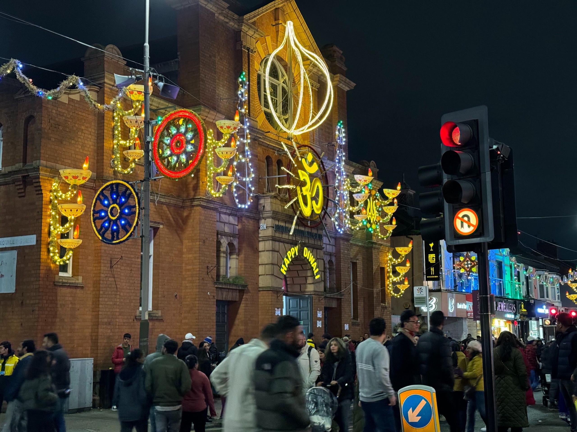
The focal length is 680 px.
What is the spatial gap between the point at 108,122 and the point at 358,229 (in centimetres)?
1618

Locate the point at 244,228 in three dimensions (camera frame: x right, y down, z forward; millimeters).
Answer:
(-1724, 476, 26516)

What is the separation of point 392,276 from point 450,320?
11361 mm

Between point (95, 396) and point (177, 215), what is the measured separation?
703cm

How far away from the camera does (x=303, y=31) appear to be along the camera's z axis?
107 ft

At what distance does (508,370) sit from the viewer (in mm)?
10562

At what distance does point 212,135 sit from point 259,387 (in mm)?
19498

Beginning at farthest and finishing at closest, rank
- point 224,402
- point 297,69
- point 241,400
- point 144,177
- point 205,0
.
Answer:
point 297,69, point 205,0, point 144,177, point 224,402, point 241,400

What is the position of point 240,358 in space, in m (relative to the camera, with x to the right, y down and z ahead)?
(-0.44, 1.31, 6.21)

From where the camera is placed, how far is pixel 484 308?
6.36m

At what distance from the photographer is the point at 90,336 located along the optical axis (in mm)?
20719

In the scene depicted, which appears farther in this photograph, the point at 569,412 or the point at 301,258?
the point at 301,258

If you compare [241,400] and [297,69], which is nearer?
[241,400]

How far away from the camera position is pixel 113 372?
20062mm

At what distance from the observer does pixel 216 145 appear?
2367 cm

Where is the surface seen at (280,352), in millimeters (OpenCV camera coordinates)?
(-62, 1116, 5527)

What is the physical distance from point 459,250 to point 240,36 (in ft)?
73.8

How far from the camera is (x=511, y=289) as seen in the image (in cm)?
5856

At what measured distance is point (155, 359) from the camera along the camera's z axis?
9.55 meters

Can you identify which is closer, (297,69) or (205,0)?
(205,0)

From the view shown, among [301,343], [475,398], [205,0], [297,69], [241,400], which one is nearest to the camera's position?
[241,400]

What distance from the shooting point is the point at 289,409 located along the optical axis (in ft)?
17.6

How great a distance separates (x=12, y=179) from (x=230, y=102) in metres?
9.43
